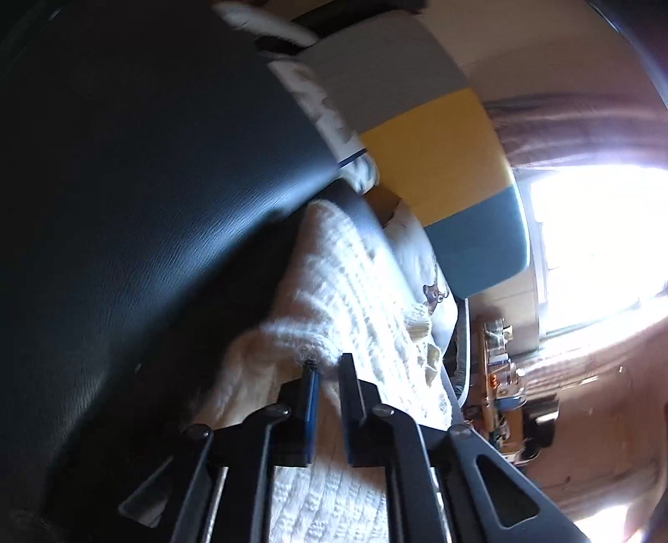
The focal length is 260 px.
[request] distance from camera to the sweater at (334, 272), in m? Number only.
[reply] 0.175
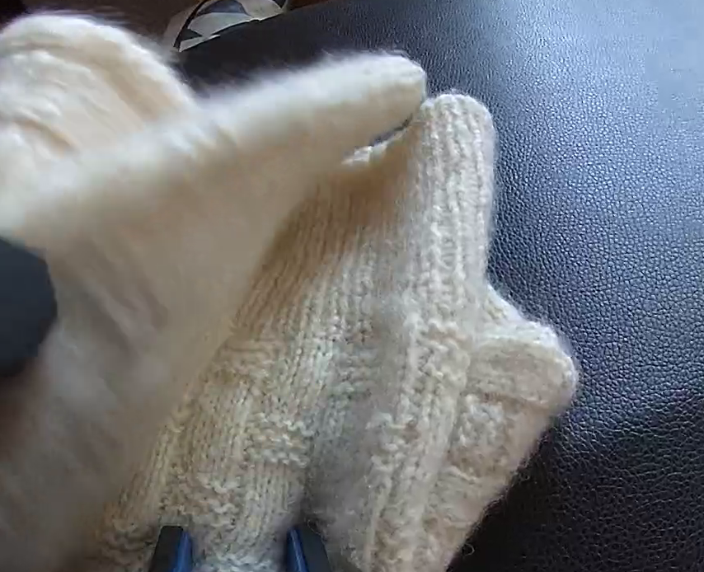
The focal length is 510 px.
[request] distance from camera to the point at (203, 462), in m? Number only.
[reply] 0.105
